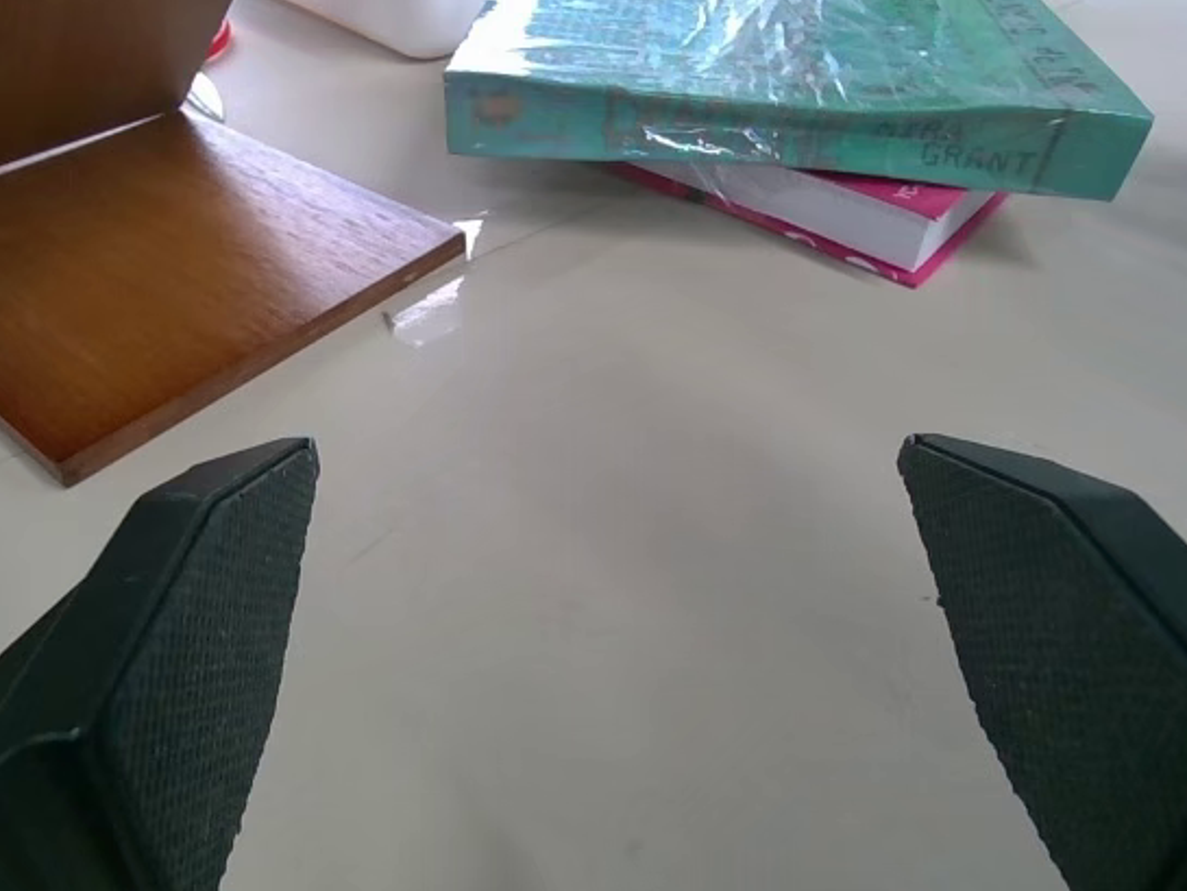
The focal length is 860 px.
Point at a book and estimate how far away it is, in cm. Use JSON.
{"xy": [793, 70], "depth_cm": 30.5}
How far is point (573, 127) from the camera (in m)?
0.30
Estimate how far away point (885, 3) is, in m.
0.36
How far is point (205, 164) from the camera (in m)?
0.32
